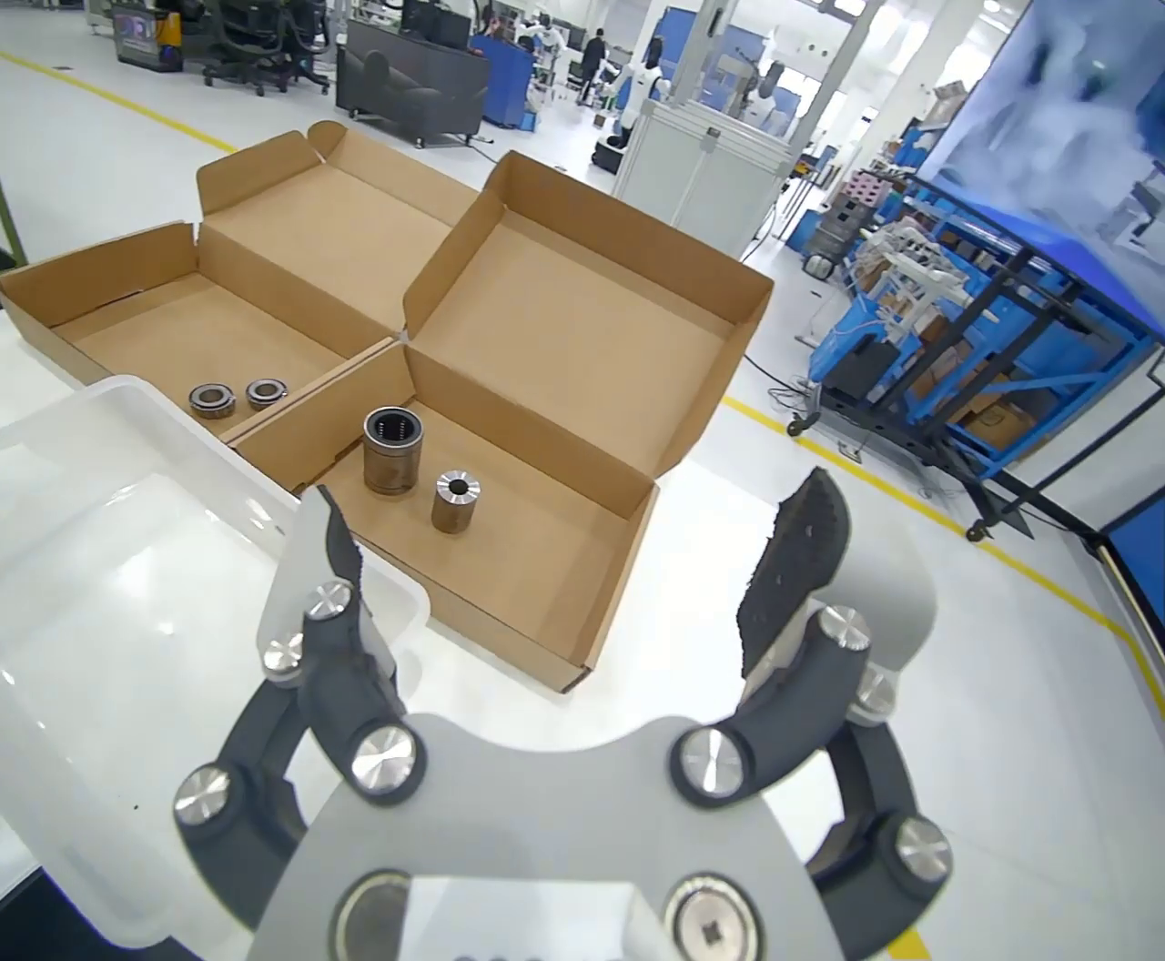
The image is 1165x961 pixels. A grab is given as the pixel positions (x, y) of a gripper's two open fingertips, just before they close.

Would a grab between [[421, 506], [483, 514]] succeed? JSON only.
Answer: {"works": true}

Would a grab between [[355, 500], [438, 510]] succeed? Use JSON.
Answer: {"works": false, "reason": "finger_hits_object"}

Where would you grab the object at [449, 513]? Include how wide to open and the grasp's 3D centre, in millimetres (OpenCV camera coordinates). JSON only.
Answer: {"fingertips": [[422, 501], [484, 511]], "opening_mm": 57, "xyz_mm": [-107, 40, 408]}

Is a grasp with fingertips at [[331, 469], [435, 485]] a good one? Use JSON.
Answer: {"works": false, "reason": "slips"}

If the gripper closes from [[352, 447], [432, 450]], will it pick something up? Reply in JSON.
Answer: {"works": true}

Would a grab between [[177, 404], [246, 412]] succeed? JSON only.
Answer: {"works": true}

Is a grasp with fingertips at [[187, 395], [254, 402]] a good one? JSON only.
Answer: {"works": false, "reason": "blocked"}

